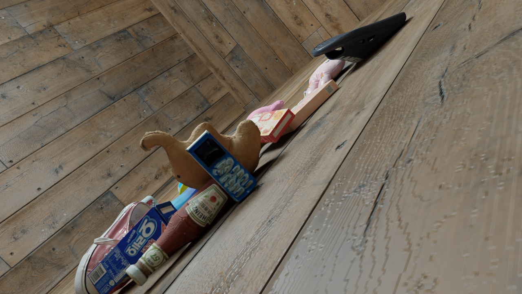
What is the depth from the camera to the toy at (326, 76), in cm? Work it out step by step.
Edges: (304, 95), (345, 61)
Real span across the line of sight ≈ 14.8 cm
Span in the image = √((345 − 304)² + (95 − 61)²) = 53 px
Focal length ≈ 370 px
Depth = focal length × real span / span in the image = 370 × 14.8 / 53 = 103.3 cm
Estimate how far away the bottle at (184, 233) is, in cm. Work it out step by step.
Edges: (222, 188), (132, 279)
Real span across the line of sight ≈ 20.8 cm
Span in the image = √((222 − 132)² + (279 − 188)²) = 128 px
Depth = focal length × real span / span in the image = 370 × 20.8 / 128 = 60.1 cm
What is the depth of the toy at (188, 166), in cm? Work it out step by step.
Edges: (140, 146), (257, 126)
Real span across the line of sight ≈ 21.6 cm
Span in the image = √((257 − 140)² + (146 − 126)²) = 119 px
Depth = focal length × real span / span in the image = 370 × 21.6 / 119 = 67.2 cm
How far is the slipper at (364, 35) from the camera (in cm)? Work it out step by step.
Edges: (312, 54), (406, 20)
Real span across the line of sight ≈ 25.0 cm
Span in the image = √((406 − 312)² + (54 − 20)²) = 100 px
Depth = focal length × real span / span in the image = 370 × 25.0 / 100 = 92.5 cm
